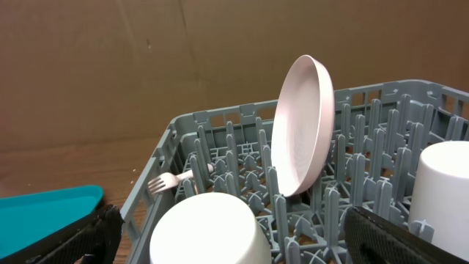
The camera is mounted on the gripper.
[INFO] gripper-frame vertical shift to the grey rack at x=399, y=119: down 81 mm
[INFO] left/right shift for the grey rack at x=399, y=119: right 288 mm
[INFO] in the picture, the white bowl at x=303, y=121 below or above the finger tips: above
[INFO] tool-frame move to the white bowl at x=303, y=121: right 100 mm; down 57 mm; forward 244 mm
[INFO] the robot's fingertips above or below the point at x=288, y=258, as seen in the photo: above
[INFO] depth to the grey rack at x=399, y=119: 410 mm
